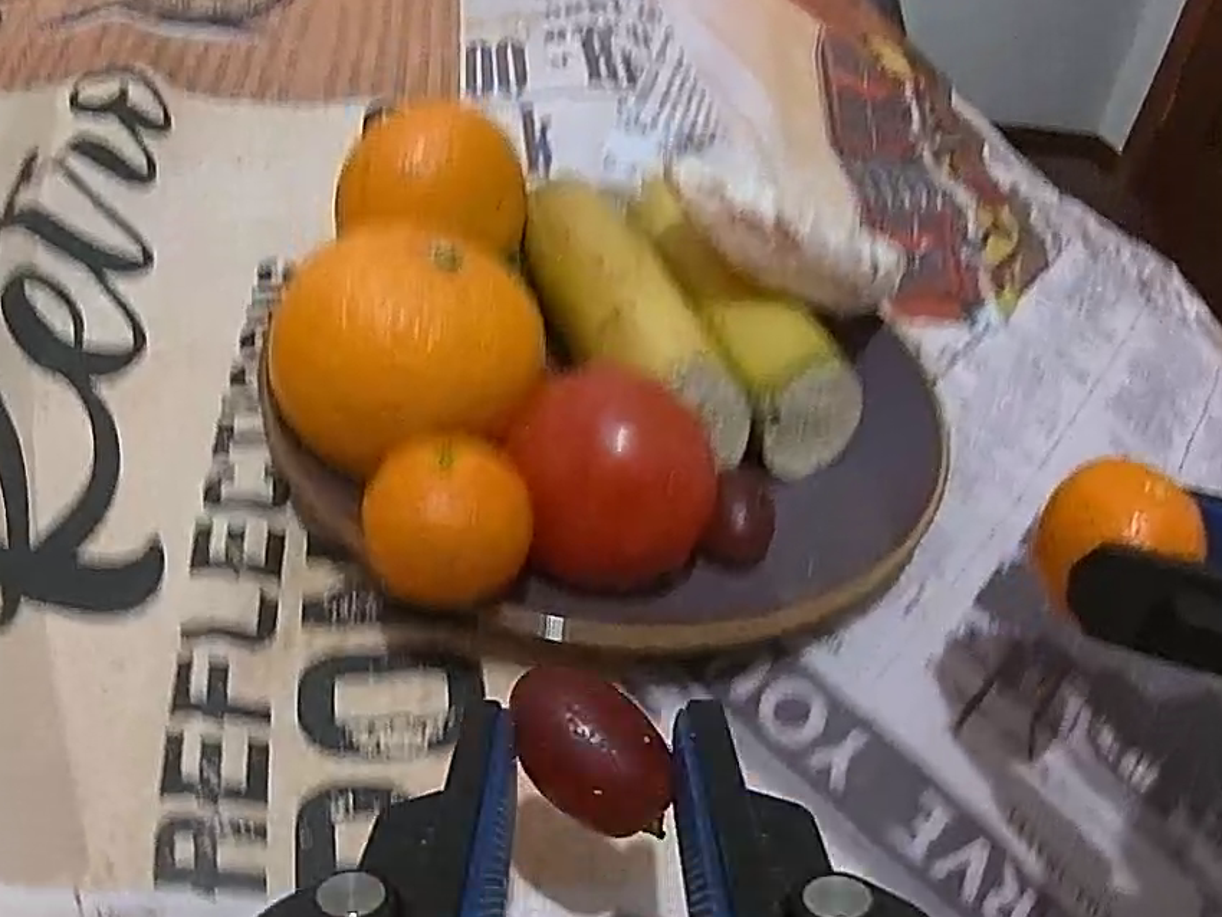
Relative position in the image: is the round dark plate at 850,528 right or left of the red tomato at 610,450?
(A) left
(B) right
(B) right
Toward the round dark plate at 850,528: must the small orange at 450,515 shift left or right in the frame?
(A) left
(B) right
(B) right
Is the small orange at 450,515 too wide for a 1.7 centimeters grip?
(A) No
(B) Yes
(B) Yes
